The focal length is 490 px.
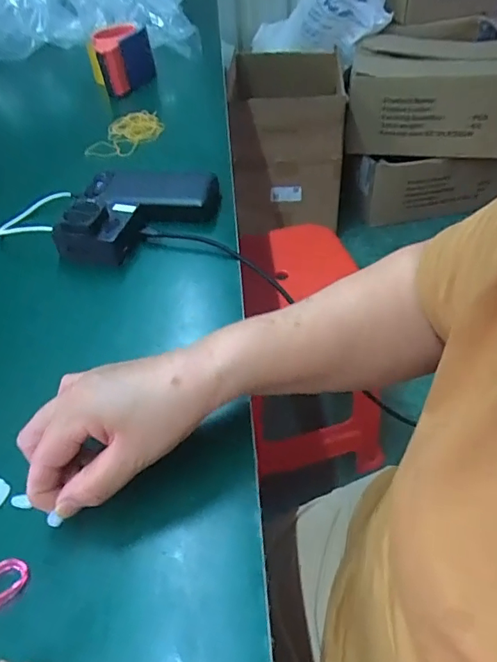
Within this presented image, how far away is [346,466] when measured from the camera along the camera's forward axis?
3.642ft

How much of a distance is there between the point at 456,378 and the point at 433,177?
5.795 feet

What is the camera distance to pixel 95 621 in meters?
0.299

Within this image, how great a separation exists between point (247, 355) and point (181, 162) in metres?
0.782

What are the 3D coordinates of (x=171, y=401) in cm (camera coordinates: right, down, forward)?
(-4.7, 4.3, 30.4)

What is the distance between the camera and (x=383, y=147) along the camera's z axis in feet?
5.586

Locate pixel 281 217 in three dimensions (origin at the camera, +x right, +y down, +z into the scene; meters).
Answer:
(0.119, -0.409, 1.787)

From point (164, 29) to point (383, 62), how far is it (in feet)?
3.449

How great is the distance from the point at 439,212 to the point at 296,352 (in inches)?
71.96

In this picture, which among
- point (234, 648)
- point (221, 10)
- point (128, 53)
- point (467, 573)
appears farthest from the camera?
point (221, 10)

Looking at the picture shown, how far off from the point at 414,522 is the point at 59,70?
1083 millimetres

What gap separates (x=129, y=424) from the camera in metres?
0.298

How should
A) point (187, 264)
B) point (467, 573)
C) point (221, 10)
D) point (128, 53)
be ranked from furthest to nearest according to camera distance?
point (221, 10), point (128, 53), point (187, 264), point (467, 573)

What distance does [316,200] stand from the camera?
5.722 ft

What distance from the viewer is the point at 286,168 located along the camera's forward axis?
1.641 meters

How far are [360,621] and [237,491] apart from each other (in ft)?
0.377

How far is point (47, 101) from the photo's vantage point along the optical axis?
3.360 ft

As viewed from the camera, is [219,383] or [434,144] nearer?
[219,383]

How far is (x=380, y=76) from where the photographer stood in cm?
162.6

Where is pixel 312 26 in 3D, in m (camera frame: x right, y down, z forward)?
(0.231, -1.091, 1.770)

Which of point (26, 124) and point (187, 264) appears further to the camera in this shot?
point (26, 124)

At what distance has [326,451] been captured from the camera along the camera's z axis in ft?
3.615

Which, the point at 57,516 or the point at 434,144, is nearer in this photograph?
the point at 57,516
